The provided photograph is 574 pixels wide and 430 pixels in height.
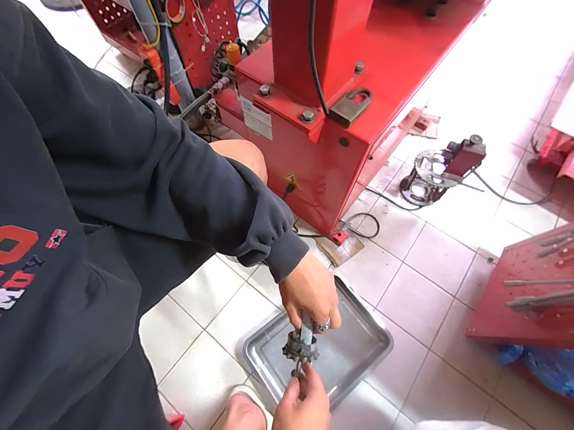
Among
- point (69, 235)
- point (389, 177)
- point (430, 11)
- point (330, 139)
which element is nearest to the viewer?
point (69, 235)

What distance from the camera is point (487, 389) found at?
78.5cm

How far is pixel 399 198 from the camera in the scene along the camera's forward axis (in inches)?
41.19

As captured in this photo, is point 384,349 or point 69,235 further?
point 384,349

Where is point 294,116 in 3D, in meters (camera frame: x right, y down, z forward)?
(0.015, -0.191, 0.476)

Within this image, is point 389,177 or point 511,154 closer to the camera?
point 389,177

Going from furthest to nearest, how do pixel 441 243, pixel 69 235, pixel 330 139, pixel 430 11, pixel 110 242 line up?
pixel 441 243, pixel 430 11, pixel 330 139, pixel 110 242, pixel 69 235

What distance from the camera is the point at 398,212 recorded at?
1.026 metres

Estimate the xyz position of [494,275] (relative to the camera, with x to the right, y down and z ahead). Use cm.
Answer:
(72.5, 21.1, 86.0)

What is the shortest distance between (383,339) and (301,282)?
24.43 inches

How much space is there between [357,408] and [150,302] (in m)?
0.688

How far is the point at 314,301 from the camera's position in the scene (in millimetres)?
345

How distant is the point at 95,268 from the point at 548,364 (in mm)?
1058

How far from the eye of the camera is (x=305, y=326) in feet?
1.241

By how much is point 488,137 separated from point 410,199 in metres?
0.619

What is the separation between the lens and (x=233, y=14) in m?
1.169

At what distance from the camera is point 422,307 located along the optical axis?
876mm

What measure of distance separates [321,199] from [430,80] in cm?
75.3

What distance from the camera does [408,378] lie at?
778mm

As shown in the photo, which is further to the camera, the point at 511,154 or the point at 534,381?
the point at 511,154

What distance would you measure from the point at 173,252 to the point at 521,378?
1.061 meters

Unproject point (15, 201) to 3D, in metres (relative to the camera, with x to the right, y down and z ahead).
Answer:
(-0.224, -0.011, 0.203)

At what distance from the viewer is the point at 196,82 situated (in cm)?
122.6
